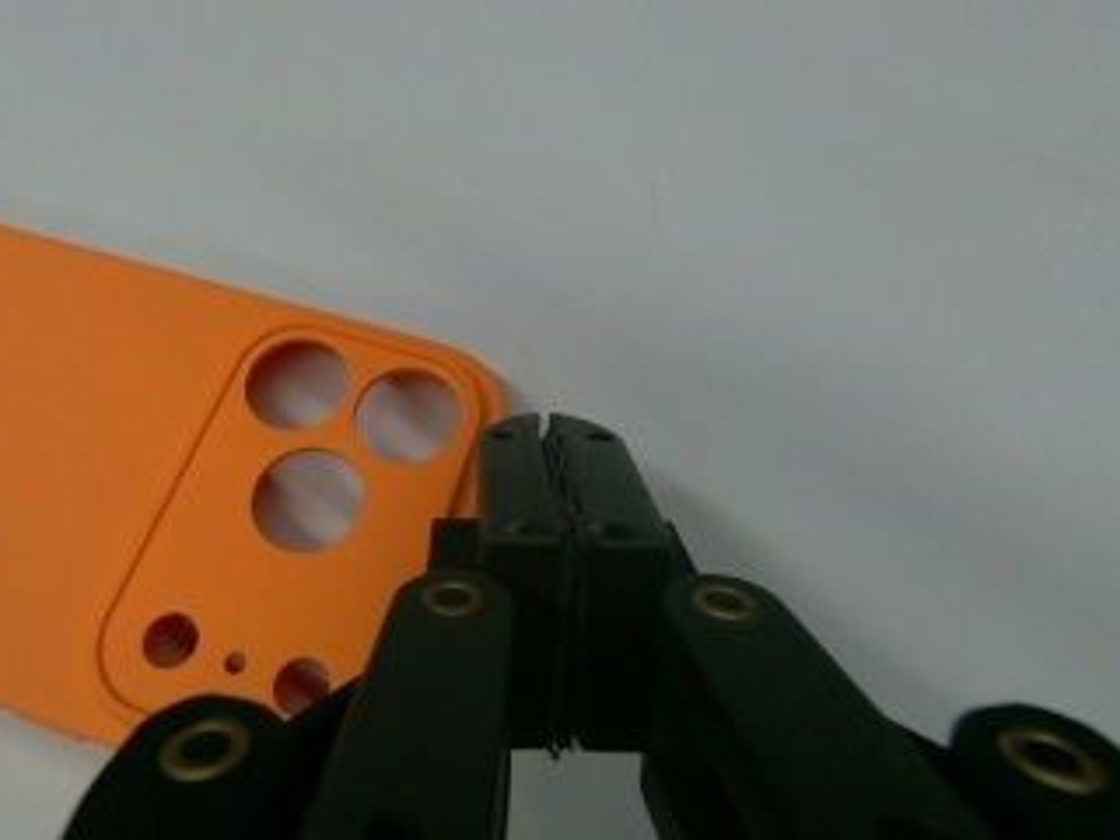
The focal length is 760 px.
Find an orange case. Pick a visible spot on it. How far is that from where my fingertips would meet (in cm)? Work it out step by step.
Where the fingertips would meet: pixel (529, 464), depth ≈ 11.2 cm
Orange case: pixel (8, 446), depth ≈ 12.2 cm
Ahead = object depth - fingertip depth = 12.2 - 11.2 = 1.0 cm
Right of the fingertips ≈ -8.3 cm
Down from the fingertips ≈ -0.2 cm
Straight-line distance = √(ahead² + right² + down²) = √(1.0² + (-8.3)² + (-0.2)²) = 8.4 cm
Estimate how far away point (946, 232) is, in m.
0.149
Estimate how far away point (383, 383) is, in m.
0.135
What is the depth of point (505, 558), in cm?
7.1
